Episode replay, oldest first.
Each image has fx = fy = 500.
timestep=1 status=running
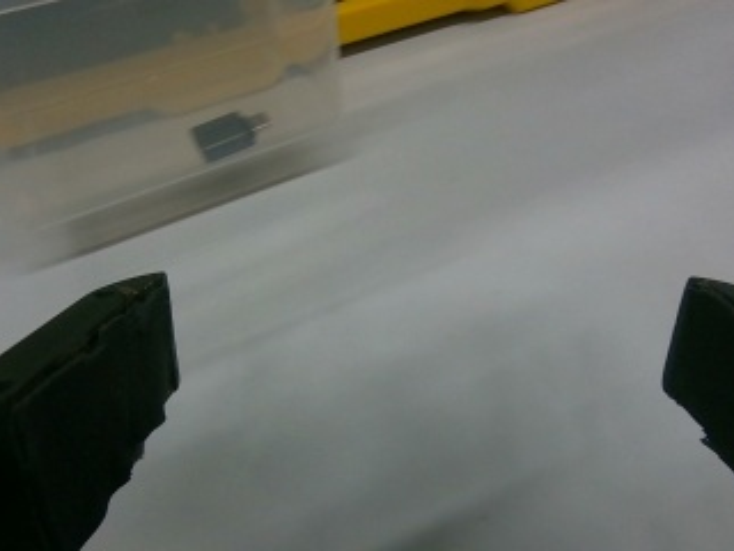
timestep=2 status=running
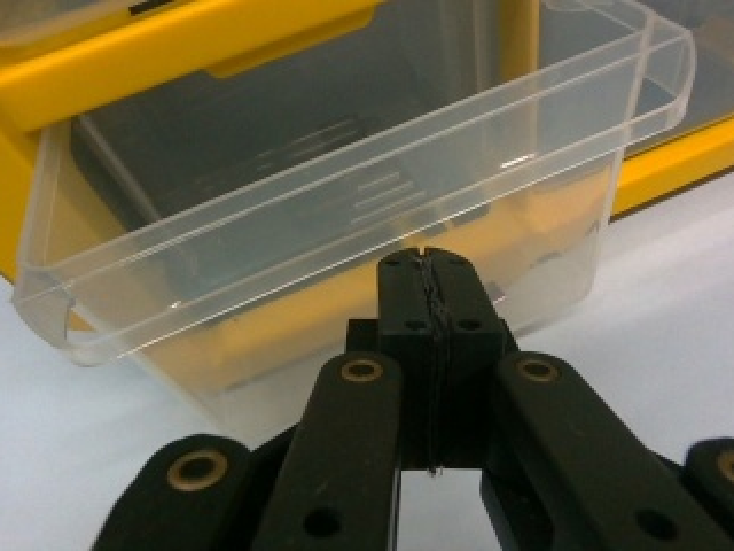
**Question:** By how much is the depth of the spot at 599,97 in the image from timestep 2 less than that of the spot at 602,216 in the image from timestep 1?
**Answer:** 0.076 m

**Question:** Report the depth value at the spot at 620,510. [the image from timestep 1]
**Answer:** About 0.123 m

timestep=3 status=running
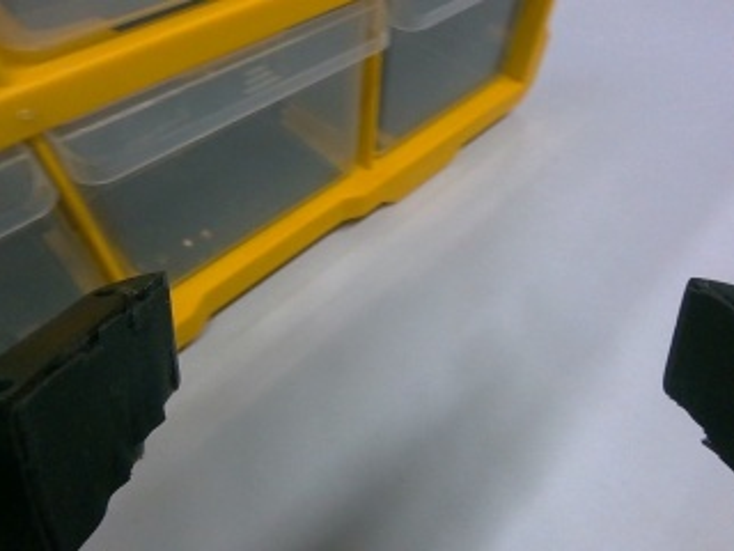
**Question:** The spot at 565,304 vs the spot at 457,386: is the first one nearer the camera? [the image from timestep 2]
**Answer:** No

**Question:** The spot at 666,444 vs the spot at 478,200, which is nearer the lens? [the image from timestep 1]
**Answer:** The spot at 666,444

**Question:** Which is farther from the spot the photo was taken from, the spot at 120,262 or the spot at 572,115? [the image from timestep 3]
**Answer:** The spot at 572,115

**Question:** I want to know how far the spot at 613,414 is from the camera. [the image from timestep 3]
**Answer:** About 0.196 m

